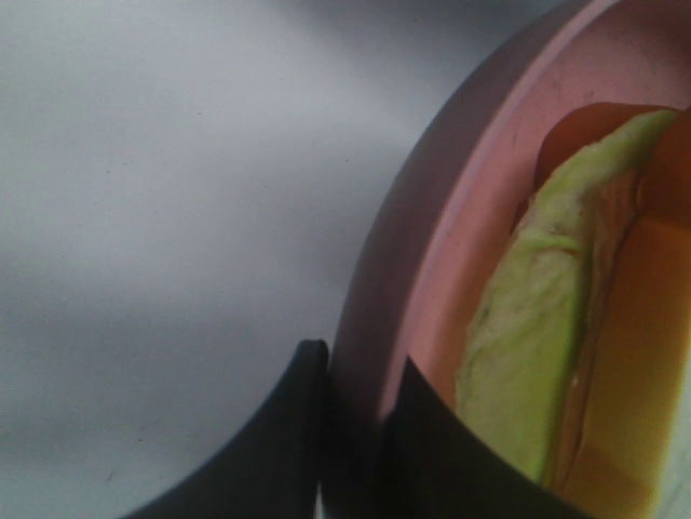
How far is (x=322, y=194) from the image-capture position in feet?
0.993

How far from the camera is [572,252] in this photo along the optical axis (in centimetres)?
14.8

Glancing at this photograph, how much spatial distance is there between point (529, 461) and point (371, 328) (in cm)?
8.0

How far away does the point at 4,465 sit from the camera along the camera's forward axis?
0.825ft

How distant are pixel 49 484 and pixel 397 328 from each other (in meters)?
0.251

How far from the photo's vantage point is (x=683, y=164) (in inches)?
5.25

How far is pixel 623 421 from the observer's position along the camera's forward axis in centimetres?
13.6

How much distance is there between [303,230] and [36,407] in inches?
6.05

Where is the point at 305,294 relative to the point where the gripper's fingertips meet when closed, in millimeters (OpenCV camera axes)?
(-24, 1, 191)

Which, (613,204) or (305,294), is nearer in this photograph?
(613,204)

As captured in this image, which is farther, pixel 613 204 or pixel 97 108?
pixel 97 108

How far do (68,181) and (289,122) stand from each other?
109 mm

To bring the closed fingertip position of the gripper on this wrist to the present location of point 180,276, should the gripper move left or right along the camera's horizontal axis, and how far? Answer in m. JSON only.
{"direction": "left", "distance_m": 0.083}

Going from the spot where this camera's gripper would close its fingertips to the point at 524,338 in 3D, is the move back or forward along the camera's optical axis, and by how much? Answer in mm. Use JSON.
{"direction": "forward", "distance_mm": 28}

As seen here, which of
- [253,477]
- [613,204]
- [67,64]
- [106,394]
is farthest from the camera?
[106,394]

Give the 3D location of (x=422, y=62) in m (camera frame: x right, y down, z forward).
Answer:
(0.045, -0.104, 0.318)

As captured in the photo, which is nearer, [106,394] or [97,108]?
[97,108]

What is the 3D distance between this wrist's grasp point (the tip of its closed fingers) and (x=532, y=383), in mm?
59

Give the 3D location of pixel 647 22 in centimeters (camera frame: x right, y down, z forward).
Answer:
(8.6, -6.1, 15.5)

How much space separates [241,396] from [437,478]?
0.255m

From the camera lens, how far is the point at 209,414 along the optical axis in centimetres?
29.8

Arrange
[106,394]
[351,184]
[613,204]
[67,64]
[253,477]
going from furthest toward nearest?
1. [351,184]
2. [106,394]
3. [67,64]
4. [613,204]
5. [253,477]

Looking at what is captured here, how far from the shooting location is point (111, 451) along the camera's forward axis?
27.6 centimetres

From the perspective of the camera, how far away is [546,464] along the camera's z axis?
0.147 meters

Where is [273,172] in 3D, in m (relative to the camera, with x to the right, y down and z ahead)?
(-0.038, -0.035, 0.286)

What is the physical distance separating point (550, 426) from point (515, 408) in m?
0.011

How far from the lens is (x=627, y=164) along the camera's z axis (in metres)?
0.147
